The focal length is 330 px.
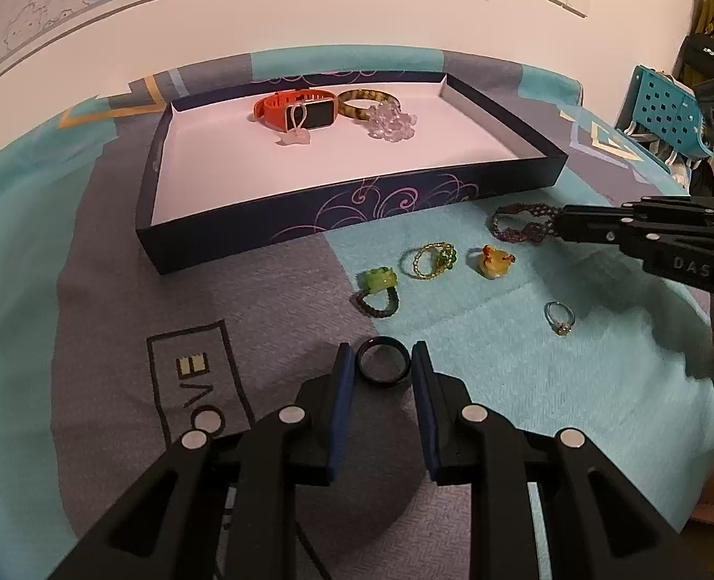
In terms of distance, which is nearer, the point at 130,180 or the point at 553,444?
the point at 553,444

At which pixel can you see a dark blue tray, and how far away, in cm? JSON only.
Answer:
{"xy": [358, 208], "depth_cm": 17.2}

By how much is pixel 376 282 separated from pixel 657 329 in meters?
0.191

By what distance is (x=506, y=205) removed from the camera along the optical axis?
8.09 inches

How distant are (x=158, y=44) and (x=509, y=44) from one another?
50.6 cm

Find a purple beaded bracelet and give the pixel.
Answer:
(522, 224)

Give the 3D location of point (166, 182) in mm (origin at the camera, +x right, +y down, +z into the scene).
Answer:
(-137, -73, 194)

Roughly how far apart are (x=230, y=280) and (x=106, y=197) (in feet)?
0.478

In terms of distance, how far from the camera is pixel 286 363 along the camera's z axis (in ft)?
0.427

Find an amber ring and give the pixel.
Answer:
(495, 261)

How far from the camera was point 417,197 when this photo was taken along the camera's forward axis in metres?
0.182

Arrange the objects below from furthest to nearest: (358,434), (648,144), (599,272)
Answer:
(648,144)
(599,272)
(358,434)

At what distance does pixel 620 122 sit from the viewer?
1.999 ft

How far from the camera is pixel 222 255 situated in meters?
0.159

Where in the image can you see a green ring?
[375, 286]

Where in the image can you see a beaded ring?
(432, 259)

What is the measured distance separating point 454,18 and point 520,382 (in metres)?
0.463

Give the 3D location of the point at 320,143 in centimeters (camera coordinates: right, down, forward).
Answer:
(-2.9, -11.2, 23.1)

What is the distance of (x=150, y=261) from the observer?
0.154 meters

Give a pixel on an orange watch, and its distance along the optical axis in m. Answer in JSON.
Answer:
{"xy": [297, 108], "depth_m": 0.223}

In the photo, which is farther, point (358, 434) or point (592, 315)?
point (592, 315)

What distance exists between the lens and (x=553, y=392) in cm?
12.6

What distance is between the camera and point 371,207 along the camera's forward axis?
0.573 feet
